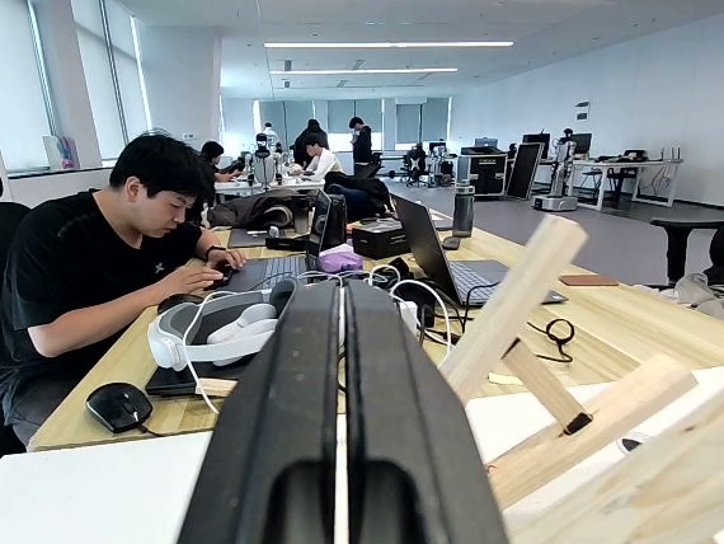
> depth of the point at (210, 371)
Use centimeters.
Approx. 56.8 cm.
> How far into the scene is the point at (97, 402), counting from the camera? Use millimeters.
Approx. 498 mm.
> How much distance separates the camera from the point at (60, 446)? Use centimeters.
Approx. 46.0 cm.
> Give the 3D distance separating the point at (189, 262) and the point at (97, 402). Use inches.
Approx. 31.3 in.
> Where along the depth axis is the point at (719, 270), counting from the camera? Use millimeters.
Approx. 1488 mm.
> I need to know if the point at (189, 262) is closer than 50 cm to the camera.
No.
